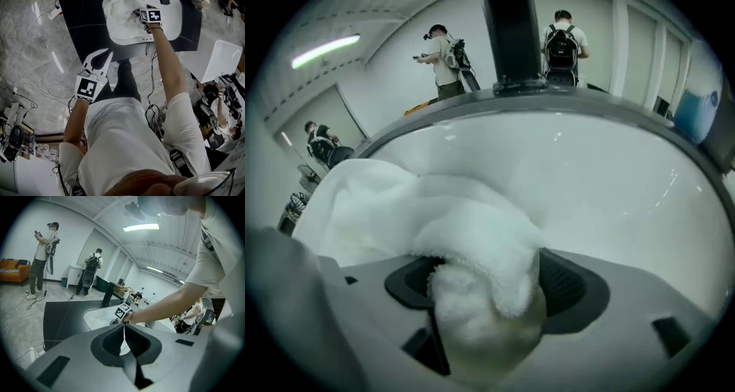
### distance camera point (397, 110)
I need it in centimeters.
262

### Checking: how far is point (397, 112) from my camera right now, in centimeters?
267

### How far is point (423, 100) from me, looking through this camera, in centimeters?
233

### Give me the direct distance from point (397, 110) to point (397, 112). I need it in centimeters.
6

